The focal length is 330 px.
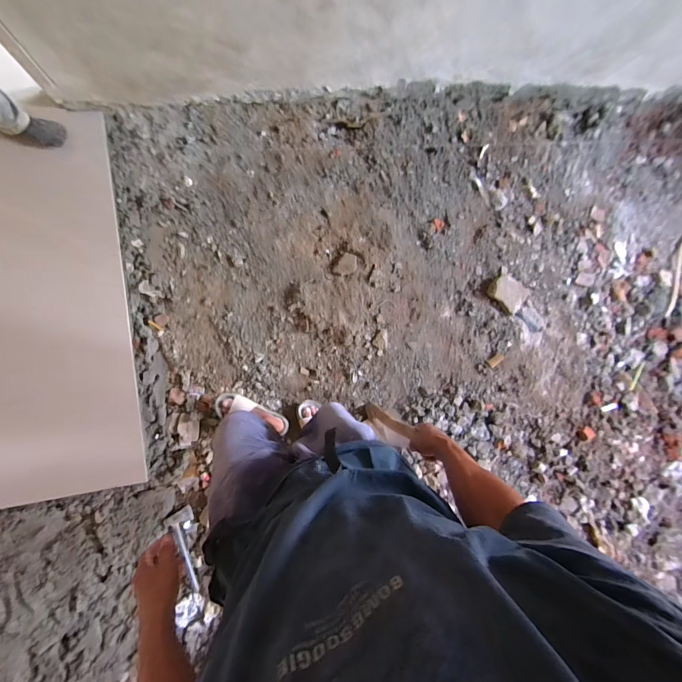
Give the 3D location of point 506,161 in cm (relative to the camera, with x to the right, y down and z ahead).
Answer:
(73.8, -79.9, 145.0)

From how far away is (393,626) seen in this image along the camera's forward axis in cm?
20.3

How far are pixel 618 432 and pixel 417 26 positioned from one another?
1.719m

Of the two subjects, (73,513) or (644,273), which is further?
(644,273)

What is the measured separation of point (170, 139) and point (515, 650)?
157.2 centimetres

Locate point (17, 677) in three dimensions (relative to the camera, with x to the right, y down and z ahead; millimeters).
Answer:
(-1075, 1118, 1080)

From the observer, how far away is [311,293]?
1.277 meters

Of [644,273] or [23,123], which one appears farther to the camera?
[644,273]

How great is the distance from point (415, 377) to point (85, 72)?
1492 millimetres

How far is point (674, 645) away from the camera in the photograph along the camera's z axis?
163 millimetres

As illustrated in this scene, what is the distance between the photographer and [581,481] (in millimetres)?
1360

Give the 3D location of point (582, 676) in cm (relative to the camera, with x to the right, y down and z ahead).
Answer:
(12.0, 16.6, 16.1)

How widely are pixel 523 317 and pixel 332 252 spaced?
85.4 cm

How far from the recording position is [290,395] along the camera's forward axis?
127.8 centimetres

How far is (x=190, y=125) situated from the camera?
1.228 metres

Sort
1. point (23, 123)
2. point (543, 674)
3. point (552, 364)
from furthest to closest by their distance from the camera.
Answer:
point (552, 364)
point (23, 123)
point (543, 674)

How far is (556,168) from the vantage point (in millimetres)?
1503

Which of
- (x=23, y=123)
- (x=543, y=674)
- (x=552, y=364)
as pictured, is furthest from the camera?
(x=552, y=364)

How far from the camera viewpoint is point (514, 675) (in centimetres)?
16.6

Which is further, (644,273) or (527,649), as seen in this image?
(644,273)

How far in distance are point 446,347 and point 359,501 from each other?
107.9 cm

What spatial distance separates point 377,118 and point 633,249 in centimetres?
131.8

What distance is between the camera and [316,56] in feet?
3.449
